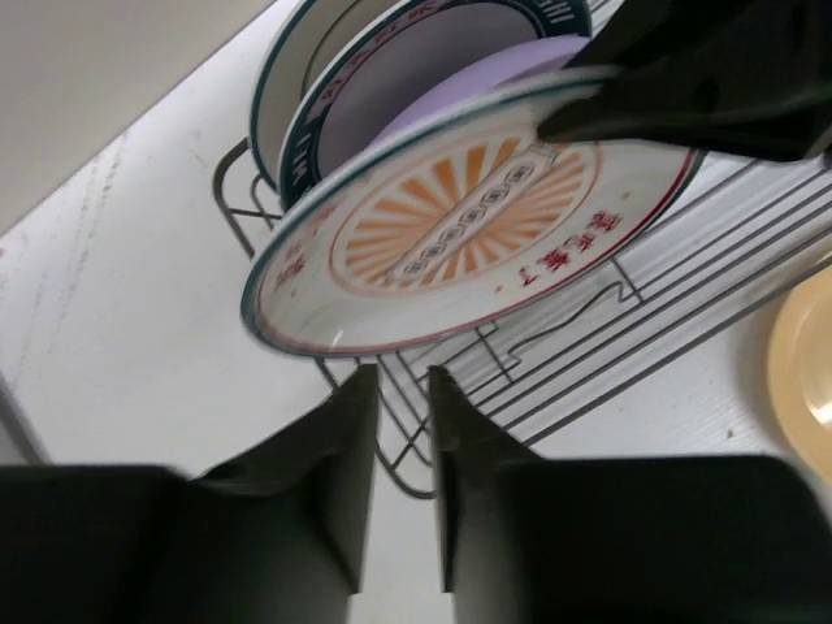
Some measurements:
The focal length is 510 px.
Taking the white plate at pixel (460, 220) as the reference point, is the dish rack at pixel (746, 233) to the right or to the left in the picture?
right

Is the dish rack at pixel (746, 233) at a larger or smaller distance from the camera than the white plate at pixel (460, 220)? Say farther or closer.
farther

